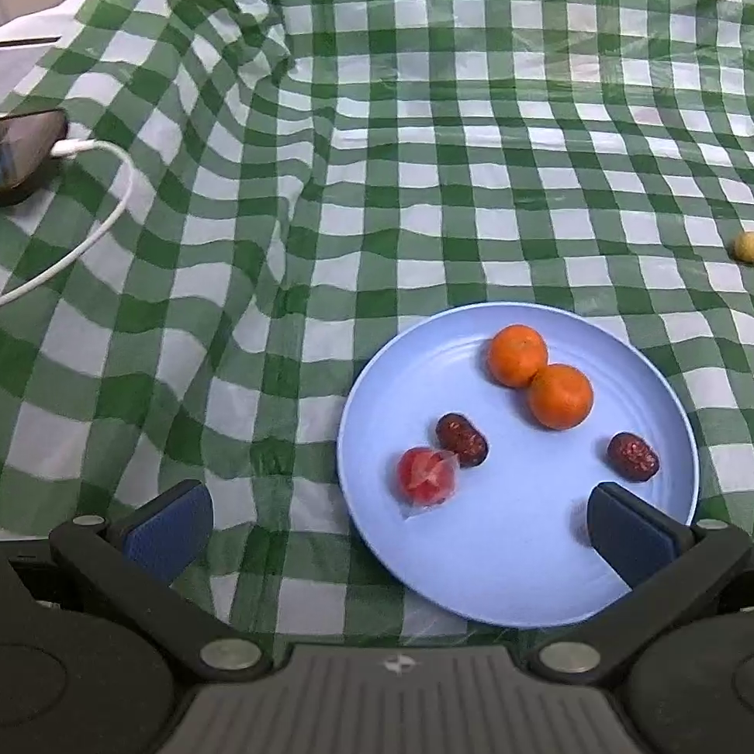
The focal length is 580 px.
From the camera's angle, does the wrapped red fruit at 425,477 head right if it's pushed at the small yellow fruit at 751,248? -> yes
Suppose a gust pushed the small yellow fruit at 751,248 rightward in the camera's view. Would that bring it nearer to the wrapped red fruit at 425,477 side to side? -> no
